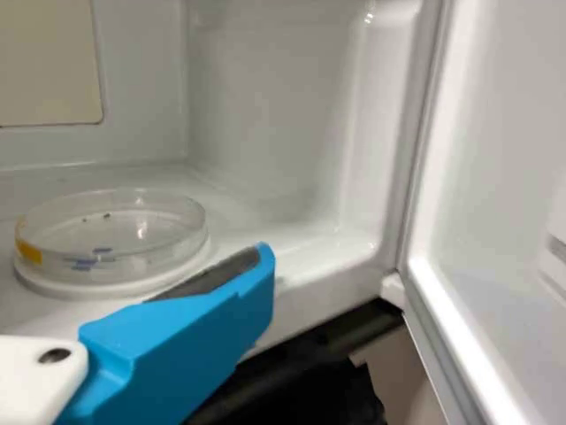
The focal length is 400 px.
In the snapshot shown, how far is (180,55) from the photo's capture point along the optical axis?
0.367 m

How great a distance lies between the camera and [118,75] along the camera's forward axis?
1.148 ft
